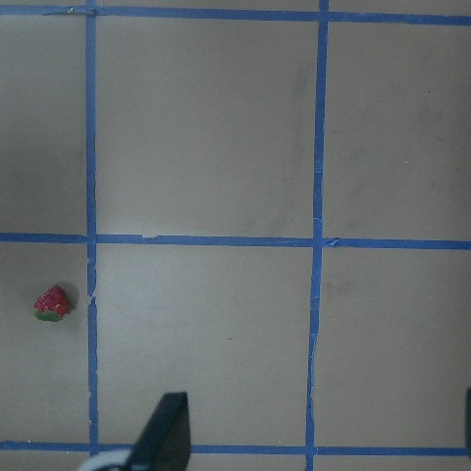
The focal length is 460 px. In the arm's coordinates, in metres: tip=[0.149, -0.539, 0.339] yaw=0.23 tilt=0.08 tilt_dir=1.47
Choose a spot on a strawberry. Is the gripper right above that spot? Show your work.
Strawberry: at (51, 304)
Spot straight below the gripper: (296, 281)
Gap right in the picture ≈ -0.256 m
Gap up in the picture ≈ -0.014 m
Picture right, in the arm's axes = (cos(yaw), sin(yaw)) = (cos(0.23), sin(0.23)) = (0.974, 0.228)
Picture up, in the arm's axes = (-sin(yaw), cos(yaw)) = (-0.228, 0.974)
Move = gap right · picture right + gap up · picture up = -0.256 · (0.974, 0.228) + (-0.014) · (-0.228, 0.974) = (-0.246, -0.072) m
New position = tip + move = (0.149, -0.539) + (-0.246, -0.072) = (-0.097, -0.611) m
Length of the move = √((-0.246)² + (-0.072)²) = 0.256 m
Lined up (within 0.02 m)? 0.256 ≥ 0.02, so no
